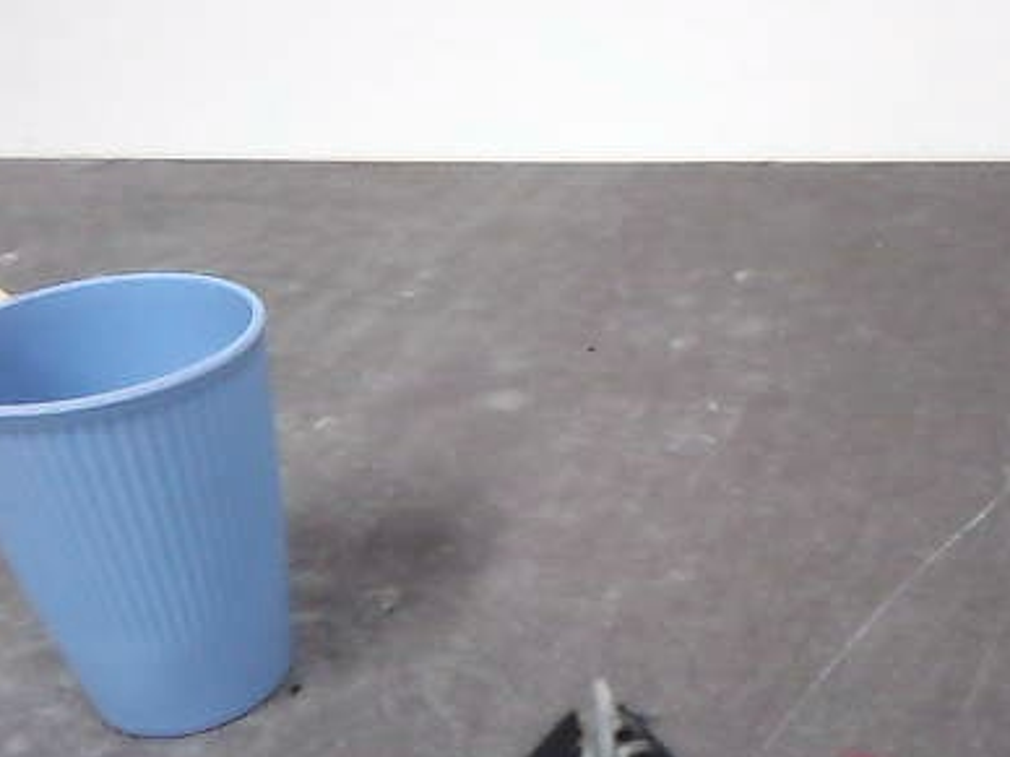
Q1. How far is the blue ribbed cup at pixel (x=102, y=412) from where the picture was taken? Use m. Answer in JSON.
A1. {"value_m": 0.254}

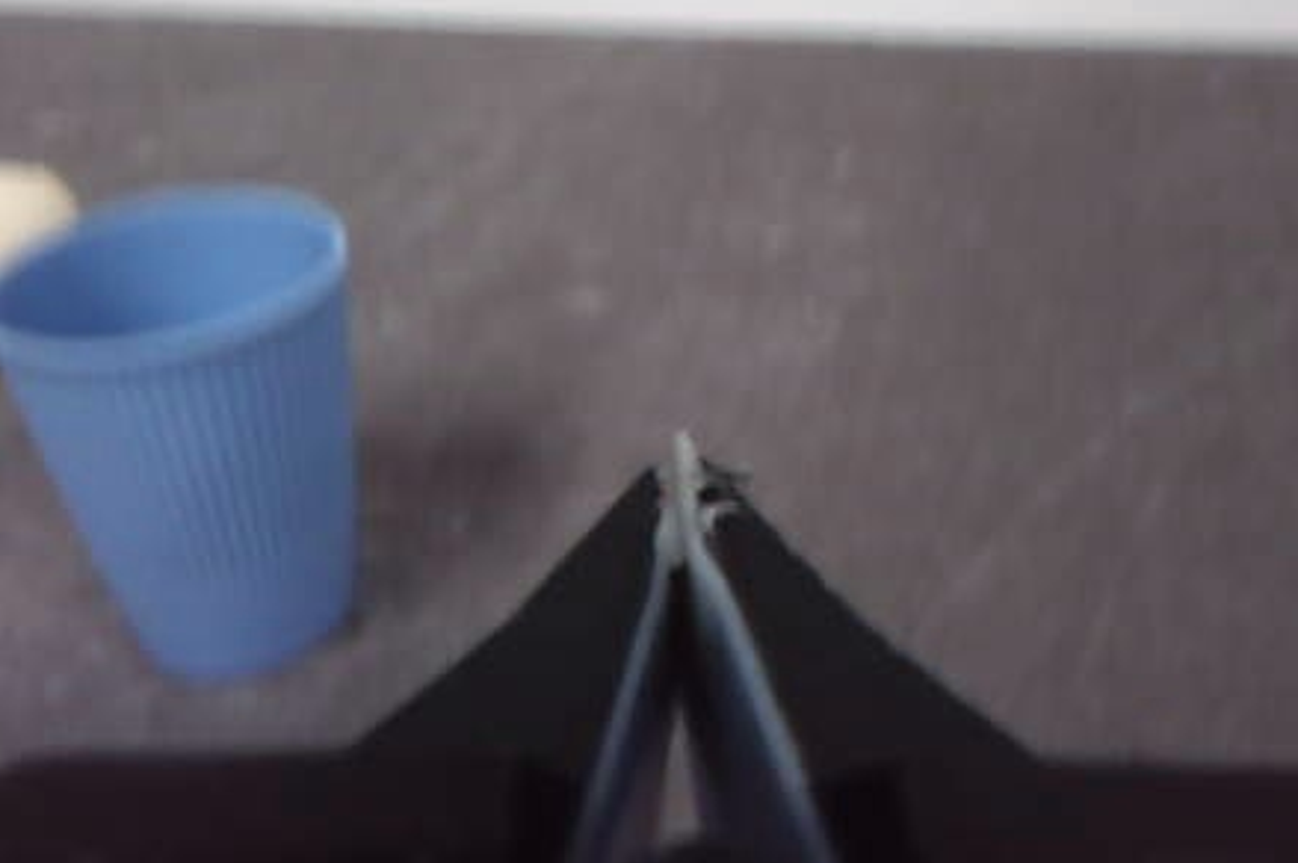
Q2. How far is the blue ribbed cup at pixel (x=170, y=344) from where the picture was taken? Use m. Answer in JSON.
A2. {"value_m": 0.279}

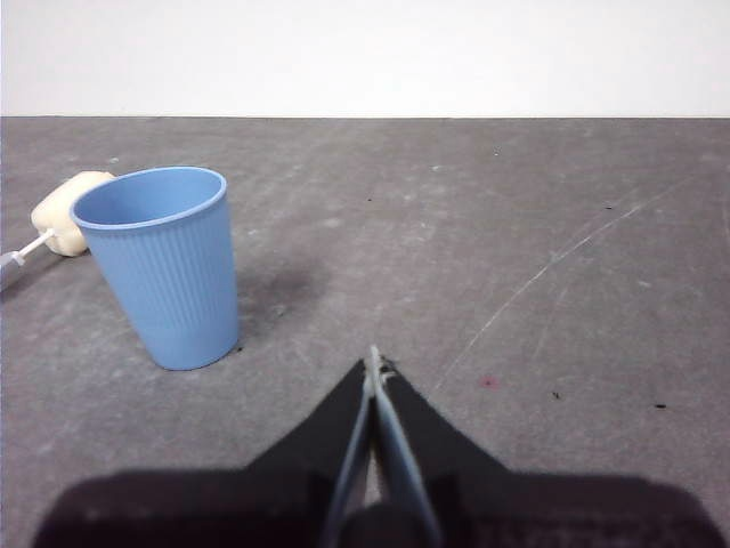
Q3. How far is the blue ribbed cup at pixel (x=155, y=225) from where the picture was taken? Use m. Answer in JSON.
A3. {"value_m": 0.254}

